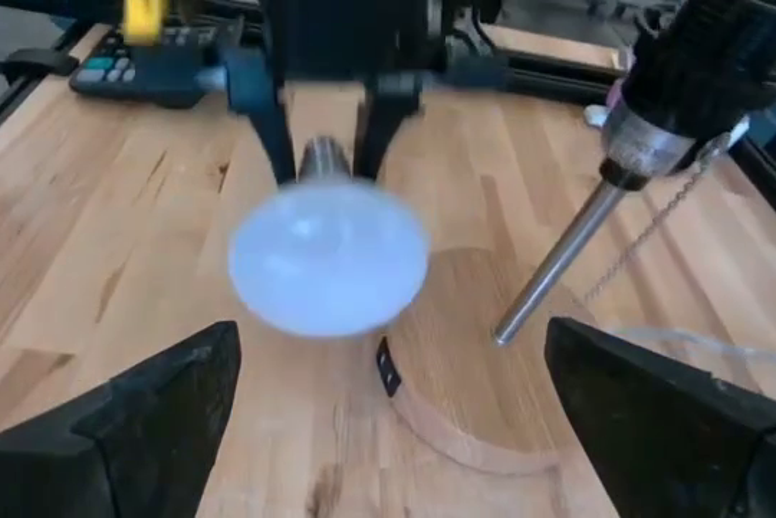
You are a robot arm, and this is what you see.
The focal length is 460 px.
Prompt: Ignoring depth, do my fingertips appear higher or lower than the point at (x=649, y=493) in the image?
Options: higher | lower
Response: higher

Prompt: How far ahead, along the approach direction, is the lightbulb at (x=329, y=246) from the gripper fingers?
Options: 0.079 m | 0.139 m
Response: 0.079 m

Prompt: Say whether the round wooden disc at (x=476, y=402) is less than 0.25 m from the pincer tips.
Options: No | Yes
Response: Yes

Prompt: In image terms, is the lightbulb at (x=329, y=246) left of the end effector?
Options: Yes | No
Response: Yes

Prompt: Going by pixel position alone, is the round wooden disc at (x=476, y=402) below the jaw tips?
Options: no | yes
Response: yes

